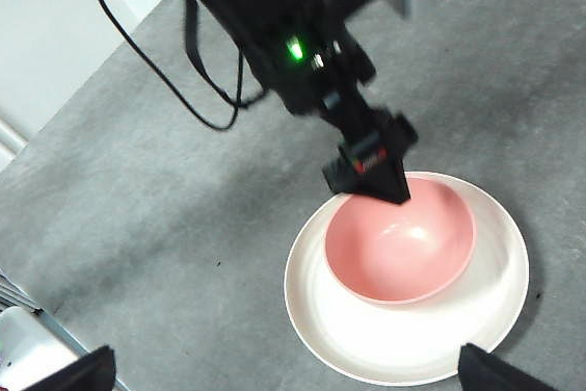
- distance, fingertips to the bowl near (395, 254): 32 cm
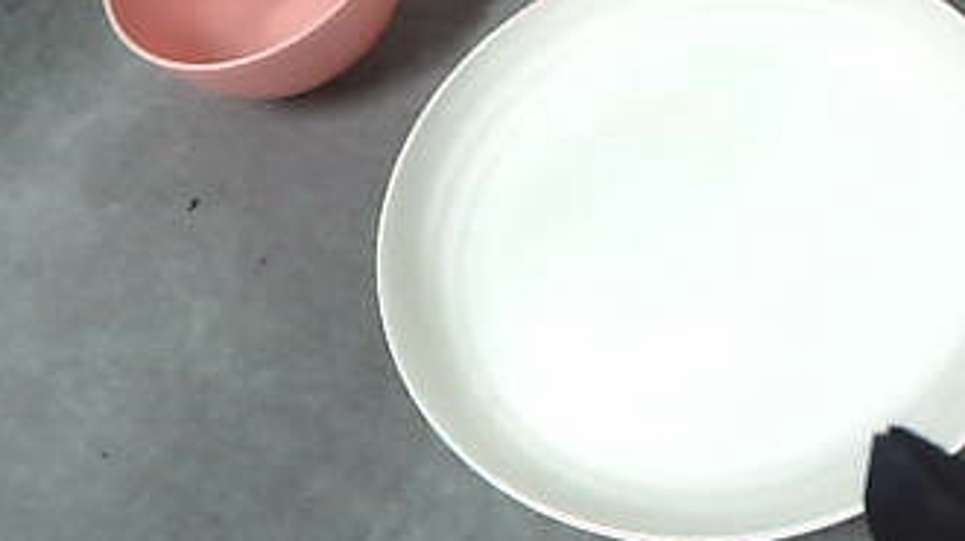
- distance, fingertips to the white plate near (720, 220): 31 cm
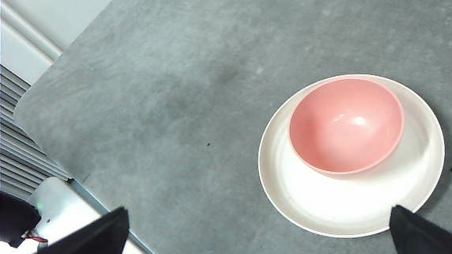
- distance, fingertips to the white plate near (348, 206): 28 cm
